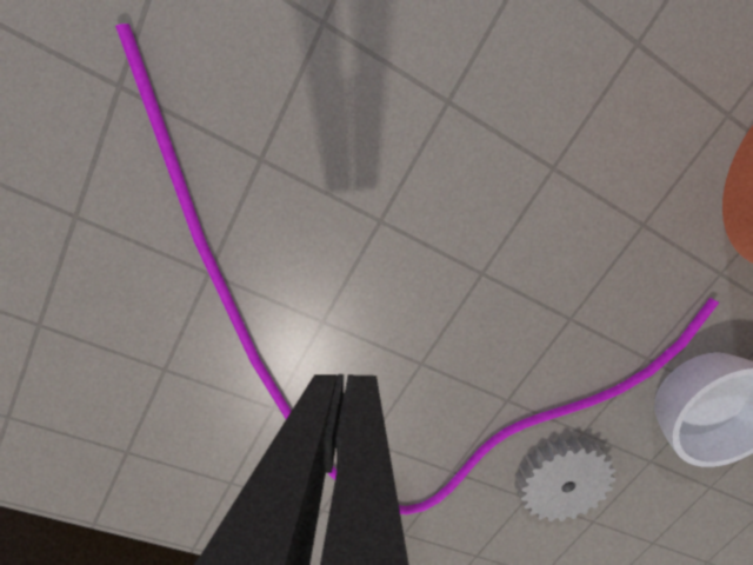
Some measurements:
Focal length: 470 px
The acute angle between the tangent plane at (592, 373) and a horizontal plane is 0 deg.
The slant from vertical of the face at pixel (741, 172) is 5 deg.
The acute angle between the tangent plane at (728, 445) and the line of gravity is 10 deg.
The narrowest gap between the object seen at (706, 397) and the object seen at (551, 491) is 2.8cm.
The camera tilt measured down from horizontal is 65 deg.
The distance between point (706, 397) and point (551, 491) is 8.8cm.
